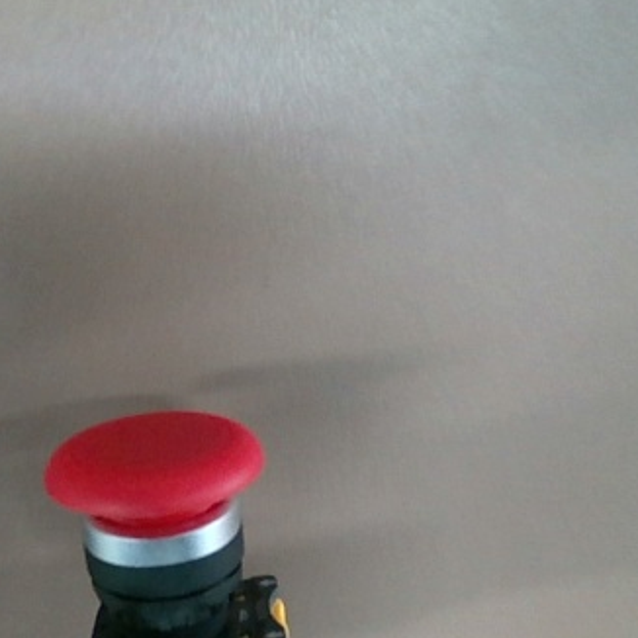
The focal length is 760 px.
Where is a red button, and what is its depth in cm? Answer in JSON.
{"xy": [153, 476], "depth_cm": 12.9}
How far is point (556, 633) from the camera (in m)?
0.207
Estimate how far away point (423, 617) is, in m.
0.202
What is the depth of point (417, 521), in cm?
19.2
